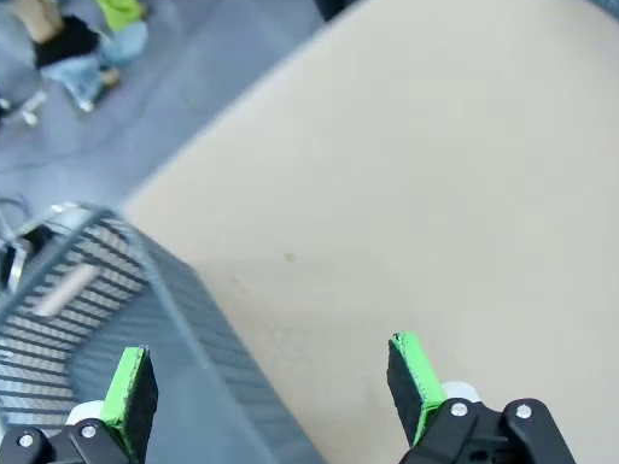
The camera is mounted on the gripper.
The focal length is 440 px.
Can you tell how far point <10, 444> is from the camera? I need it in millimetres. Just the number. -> 77
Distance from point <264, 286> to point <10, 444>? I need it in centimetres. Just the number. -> 32.8
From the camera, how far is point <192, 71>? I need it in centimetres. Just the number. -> 170.8
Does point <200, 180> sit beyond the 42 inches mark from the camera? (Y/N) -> N
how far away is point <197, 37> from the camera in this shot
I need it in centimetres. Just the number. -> 177.1
